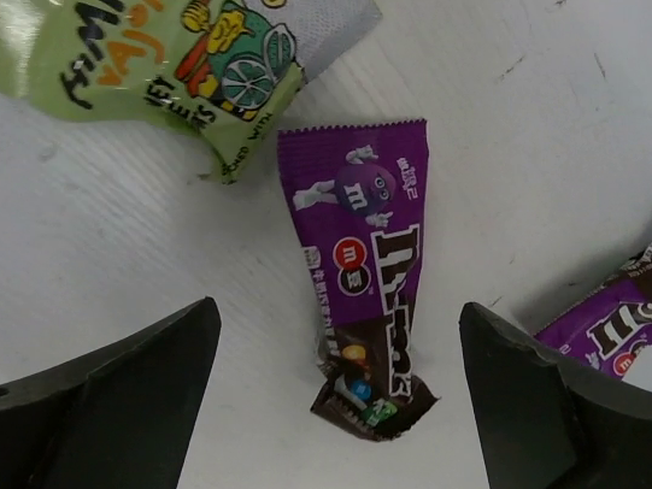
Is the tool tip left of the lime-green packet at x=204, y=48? no
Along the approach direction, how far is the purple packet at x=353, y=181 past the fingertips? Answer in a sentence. Counting only the direction the gripper points, the purple packet at x=353, y=181 is ahead of the jaw tips by 4.5 centimeters.
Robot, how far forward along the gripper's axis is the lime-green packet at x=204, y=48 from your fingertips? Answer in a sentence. The lime-green packet at x=204, y=48 lies ahead of the gripper tips, along the gripper axis, by 5.6 centimeters.
